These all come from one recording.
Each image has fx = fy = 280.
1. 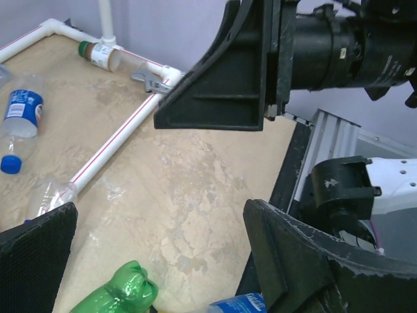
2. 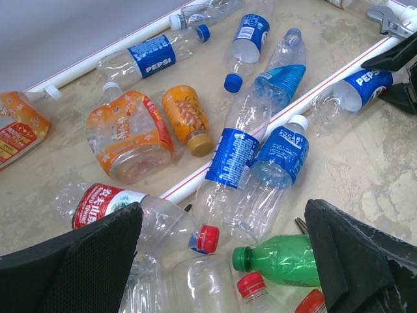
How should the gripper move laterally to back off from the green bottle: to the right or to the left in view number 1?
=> Right.
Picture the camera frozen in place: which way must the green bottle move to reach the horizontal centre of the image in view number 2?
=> Left.
